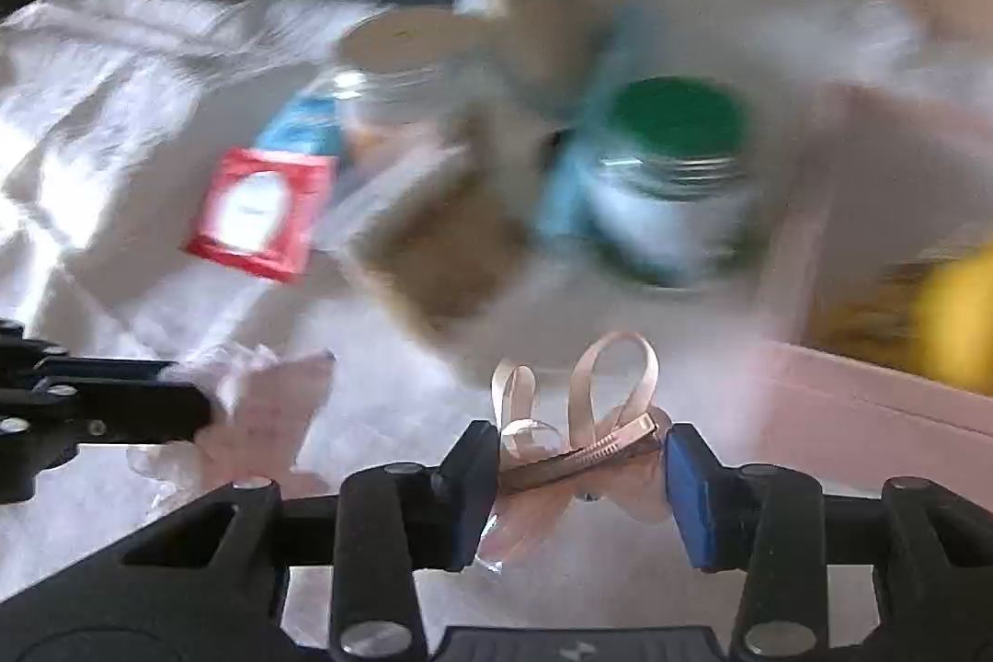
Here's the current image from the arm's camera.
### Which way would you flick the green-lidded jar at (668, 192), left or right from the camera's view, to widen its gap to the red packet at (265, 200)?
Right

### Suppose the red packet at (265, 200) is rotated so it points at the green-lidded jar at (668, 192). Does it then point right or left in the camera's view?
Right

